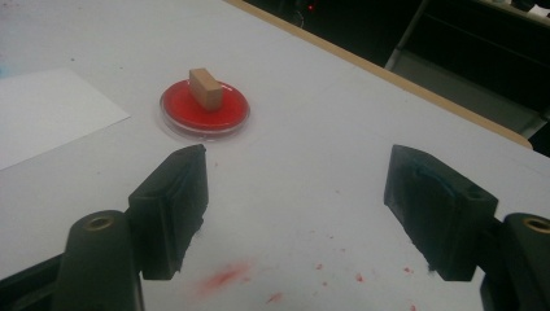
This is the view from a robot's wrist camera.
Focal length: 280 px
<question>Before I do anything, I need to know how wide the block is. Measure in millimeters.</question>
<answer>24 mm</answer>
<question>Give me the range from the camera to the dish. Measure in millimeters.</question>
<answer>245 mm</answer>
<question>Let me check the distance from the dish seen at (x=201, y=112) to the block seen at (x=206, y=90). Measure in millimeters.</question>
<answer>23 mm</answer>
<question>wondering how long the block is
Measure in millimeters.</question>
<answer>37 mm</answer>
<question>How far does the camera sit from the block (millimeters)?</question>
<answer>231 mm</answer>
